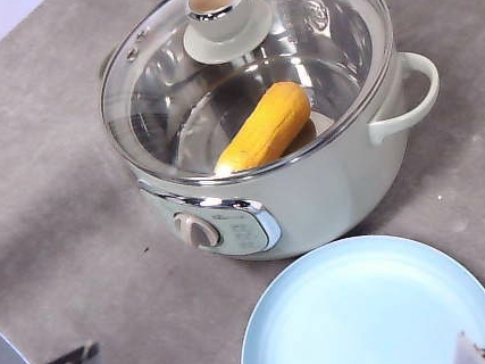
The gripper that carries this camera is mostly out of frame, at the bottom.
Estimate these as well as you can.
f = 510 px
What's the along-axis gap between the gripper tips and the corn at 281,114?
~340 mm
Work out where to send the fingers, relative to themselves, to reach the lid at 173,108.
104 mm left, then 28 mm up, then 390 mm forward
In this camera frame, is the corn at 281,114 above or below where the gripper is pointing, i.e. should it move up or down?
up
